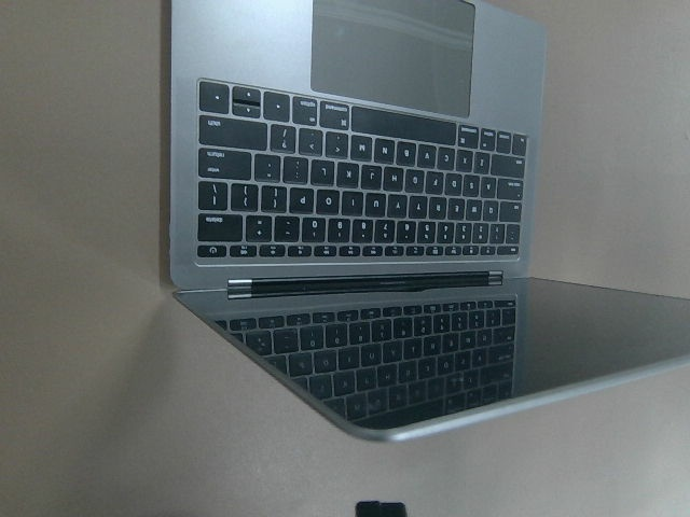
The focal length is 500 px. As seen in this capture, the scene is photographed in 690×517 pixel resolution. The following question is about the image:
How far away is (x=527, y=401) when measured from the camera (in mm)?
156

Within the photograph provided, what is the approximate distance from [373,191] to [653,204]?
14.79 inches

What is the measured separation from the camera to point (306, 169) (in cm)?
32.0

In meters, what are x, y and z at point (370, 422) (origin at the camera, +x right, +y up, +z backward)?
(0.007, -0.044, -0.135)

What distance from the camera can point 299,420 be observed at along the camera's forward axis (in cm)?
34.9

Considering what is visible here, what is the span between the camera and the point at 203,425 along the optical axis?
0.315m

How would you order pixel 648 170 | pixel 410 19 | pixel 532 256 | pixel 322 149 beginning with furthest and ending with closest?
pixel 648 170 → pixel 532 256 → pixel 410 19 → pixel 322 149

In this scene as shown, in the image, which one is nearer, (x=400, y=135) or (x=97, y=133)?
(x=97, y=133)

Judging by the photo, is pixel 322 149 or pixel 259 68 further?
pixel 322 149

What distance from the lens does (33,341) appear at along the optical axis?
262 mm

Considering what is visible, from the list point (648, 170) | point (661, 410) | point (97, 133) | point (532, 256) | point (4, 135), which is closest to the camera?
point (4, 135)

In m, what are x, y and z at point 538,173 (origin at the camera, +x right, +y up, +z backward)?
(0.172, 0.078, -0.447)

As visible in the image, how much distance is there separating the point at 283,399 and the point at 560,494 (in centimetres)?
35.0

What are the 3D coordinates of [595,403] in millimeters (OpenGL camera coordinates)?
(266, -151, -533)

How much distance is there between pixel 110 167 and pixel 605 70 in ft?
1.480

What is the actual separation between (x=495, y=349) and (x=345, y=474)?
8.49 inches

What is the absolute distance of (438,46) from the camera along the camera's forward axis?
36.4 cm

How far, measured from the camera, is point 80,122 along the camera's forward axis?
0.860ft

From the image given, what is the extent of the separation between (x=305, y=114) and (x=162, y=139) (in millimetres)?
88

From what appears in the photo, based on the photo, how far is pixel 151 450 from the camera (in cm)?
30.0

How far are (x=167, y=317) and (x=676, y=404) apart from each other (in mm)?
630

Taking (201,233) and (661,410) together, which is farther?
(661,410)

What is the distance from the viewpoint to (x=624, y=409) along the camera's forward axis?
0.564 m
